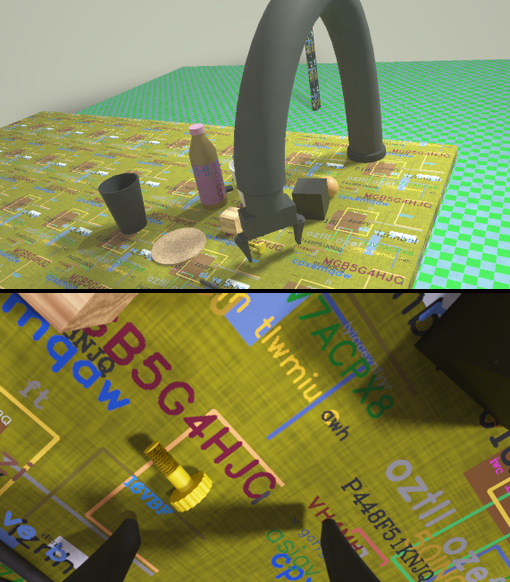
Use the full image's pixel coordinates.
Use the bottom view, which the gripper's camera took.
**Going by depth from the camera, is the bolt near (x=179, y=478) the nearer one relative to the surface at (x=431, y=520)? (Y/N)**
Y

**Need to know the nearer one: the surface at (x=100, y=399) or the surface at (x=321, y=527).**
surface at (x=100, y=399)

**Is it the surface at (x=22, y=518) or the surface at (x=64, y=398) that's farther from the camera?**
surface at (x=22, y=518)

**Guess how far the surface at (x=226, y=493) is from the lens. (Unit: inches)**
6.1

